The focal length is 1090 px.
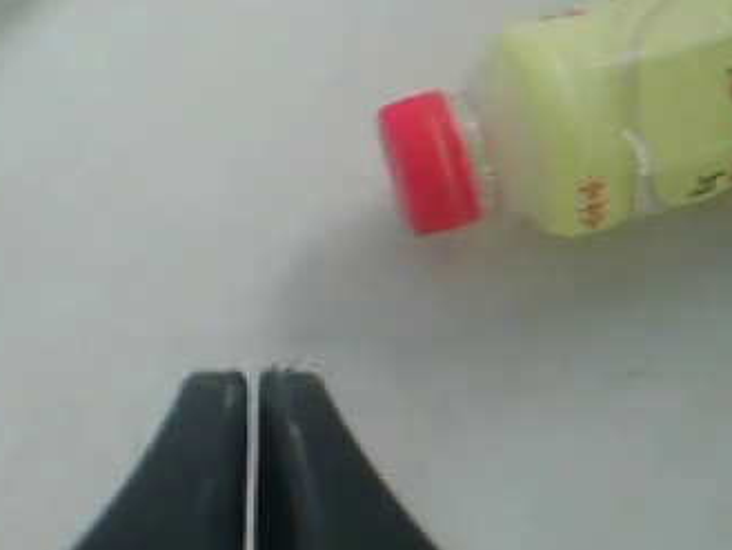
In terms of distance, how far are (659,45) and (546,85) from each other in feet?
0.103

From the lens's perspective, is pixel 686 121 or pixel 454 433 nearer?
pixel 686 121

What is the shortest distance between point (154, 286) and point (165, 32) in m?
0.089

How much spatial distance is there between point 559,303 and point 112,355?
139 mm

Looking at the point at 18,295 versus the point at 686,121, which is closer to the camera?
the point at 686,121

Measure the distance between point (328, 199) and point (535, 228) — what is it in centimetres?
6.5

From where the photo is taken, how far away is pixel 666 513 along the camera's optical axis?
332 millimetres

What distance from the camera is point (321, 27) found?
366 mm

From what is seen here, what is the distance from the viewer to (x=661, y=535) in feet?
1.084

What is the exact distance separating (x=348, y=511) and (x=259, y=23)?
0.298 metres

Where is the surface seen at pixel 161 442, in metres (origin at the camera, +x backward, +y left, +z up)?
(-0.096, 0.018, -0.015)

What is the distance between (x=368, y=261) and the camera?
348 mm

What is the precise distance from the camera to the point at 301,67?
362 mm

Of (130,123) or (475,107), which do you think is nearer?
(475,107)

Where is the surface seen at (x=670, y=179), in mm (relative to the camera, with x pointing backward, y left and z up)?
(-306, -81, 26)

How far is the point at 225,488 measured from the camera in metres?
0.092

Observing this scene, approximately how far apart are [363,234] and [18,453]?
4.96 inches

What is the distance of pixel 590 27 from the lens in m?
0.304

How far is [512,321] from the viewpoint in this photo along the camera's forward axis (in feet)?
1.127

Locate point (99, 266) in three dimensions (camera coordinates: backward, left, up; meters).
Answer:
(-0.347, 0.086, 0.002)

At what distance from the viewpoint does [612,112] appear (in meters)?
0.296
